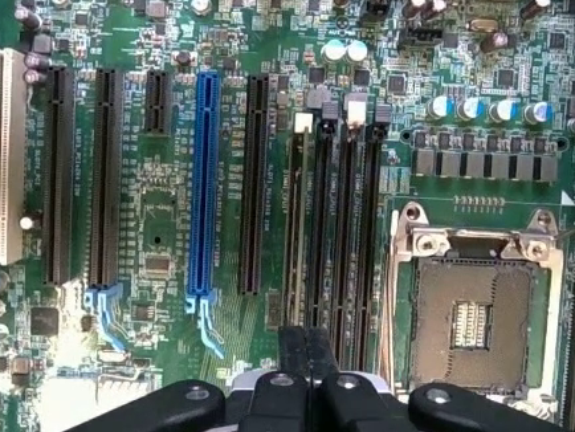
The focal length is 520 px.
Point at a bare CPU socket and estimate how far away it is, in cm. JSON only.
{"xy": [473, 316], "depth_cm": 21.9}
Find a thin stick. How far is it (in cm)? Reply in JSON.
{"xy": [298, 228], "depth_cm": 21.7}
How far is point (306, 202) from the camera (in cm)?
21.6
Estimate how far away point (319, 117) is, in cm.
20.6
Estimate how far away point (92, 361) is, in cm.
22.0
